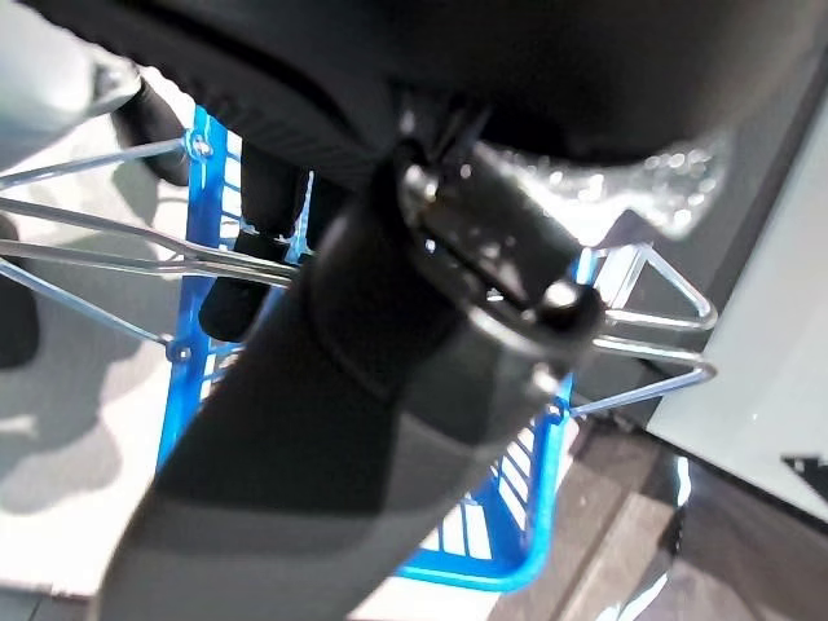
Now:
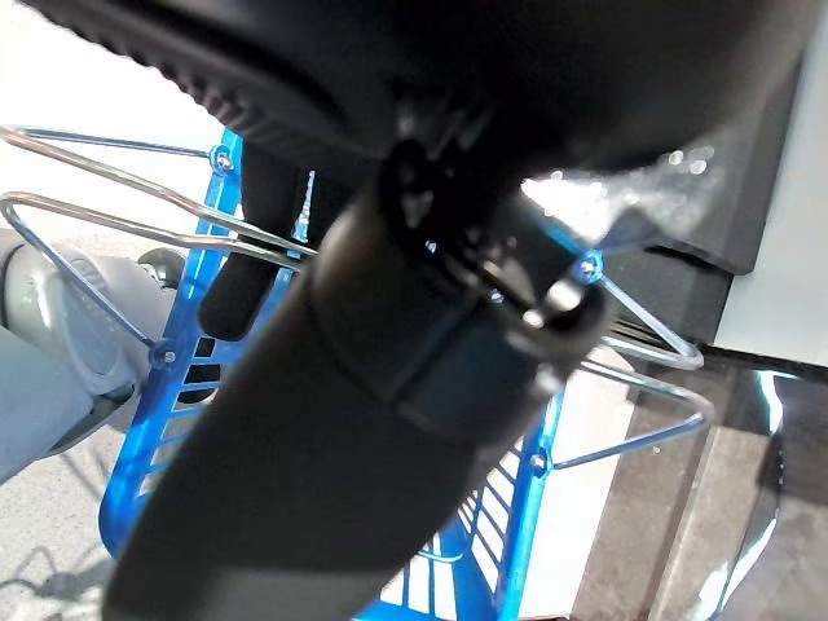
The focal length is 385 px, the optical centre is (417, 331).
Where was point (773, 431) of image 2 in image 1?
[679, 505]
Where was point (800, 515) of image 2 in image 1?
[686, 577]
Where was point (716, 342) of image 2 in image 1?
[648, 426]
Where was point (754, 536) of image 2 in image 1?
[646, 586]
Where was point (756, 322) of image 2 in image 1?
[682, 419]
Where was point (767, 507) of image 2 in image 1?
[662, 565]
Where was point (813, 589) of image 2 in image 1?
out of view
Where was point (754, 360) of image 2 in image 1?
[674, 449]
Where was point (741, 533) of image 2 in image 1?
[637, 582]
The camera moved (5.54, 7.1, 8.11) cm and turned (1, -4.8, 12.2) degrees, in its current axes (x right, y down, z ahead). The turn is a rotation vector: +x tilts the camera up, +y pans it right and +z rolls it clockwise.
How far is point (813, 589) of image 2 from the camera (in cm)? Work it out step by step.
In image 1: out of view, so can't triangulate
Depth by eye ≈ 61.7 cm
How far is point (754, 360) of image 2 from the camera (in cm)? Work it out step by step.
In image 1: (674, 449)
Lens distortion: small
Without the rotation = (674, 449) rotated by (-1, 4.8, -12.2) degrees = (747, 400)
Parallax in y = 400 − 360 = 40 px
Pixels from centre = 400 − 331 = 69 px
Depth = (focal length × move down − pixels from centre × move ahead) ÷ parallax = (385 × 7.1 − 69 × 8.11) ÷ 40 = (2733.5 − 559.59) ÷ 40 = 2173.91 ÷ 40 = 54.3 cm
